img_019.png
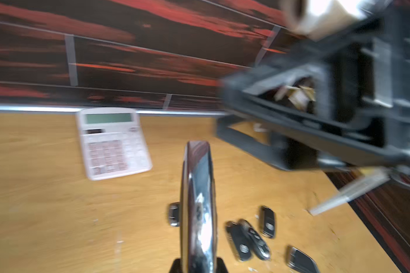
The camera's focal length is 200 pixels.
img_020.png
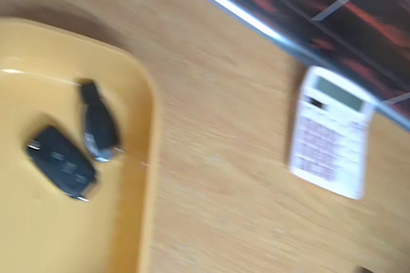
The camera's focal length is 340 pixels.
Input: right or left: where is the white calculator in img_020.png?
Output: right
